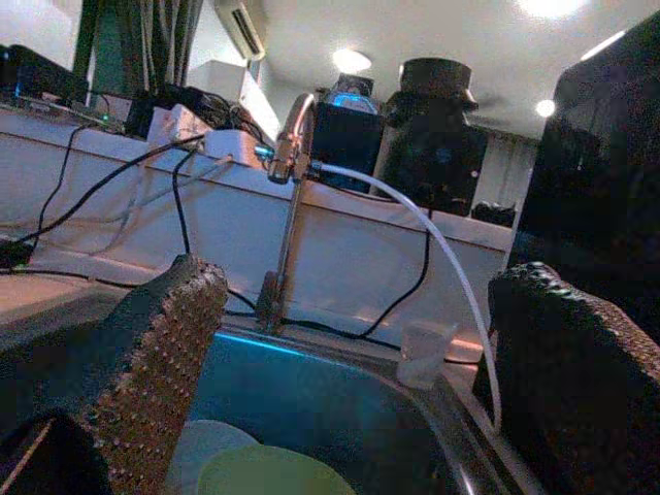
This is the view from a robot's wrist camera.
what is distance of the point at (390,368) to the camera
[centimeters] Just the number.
58.0
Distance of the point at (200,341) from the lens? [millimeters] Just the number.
86
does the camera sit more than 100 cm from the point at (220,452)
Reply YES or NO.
NO.
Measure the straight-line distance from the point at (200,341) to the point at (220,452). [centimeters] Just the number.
48.4
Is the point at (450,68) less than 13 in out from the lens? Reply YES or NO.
NO.
